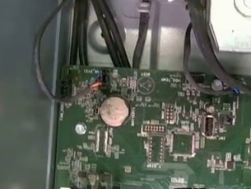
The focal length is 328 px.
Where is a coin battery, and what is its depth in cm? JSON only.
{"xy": [114, 110], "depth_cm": 22.5}
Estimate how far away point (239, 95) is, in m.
0.231
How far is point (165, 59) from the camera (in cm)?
24.5
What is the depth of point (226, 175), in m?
0.230
